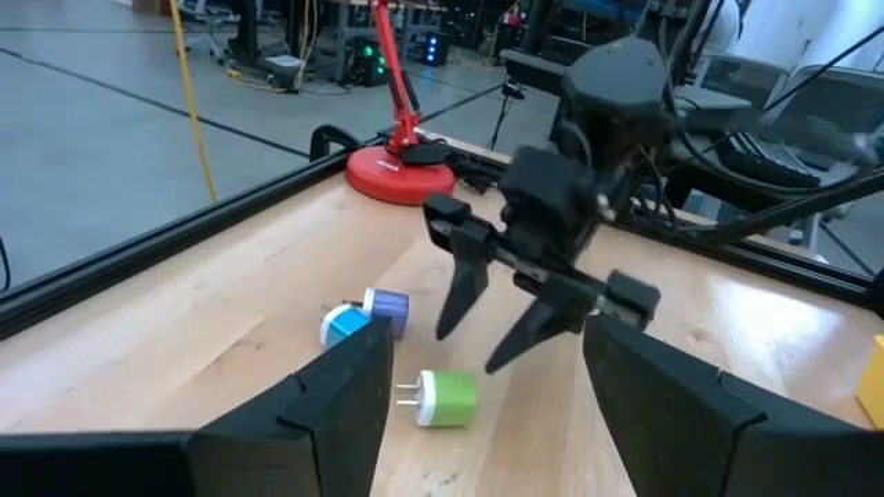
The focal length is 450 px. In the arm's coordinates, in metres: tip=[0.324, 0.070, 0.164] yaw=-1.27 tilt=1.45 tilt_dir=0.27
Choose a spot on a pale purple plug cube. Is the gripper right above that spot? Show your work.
Pale purple plug cube: at (388, 307)
Spot straight below the gripper: below the picture
Gap right in the picture ≈ -0.027 m
Gap up in the picture ≈ 0.194 m
Picture right, in the arm's axes = (cos(yaw), sin(yaw)) = (cos(-1.27), sin(-1.27)) = (0.296, -0.955)
Picture up, in the arm's axes = (-sin(yaw), cos(yaw)) = (0.955, 0.296)
Move = gap right * picture right + gap up * picture up = -0.027 * (0.296, -0.955) + 0.194 * (0.955, 0.296) = (0.177, 0.083) m
Target = tip + move = (0.324, 0.070) + (0.177, 0.083) = (0.501, 0.153) m
Length of the move = sqrt(0.177^2 + 0.083^2) = 0.195 m
Lined up (within 0.02 m)? 0.195 >= 0.02, so no
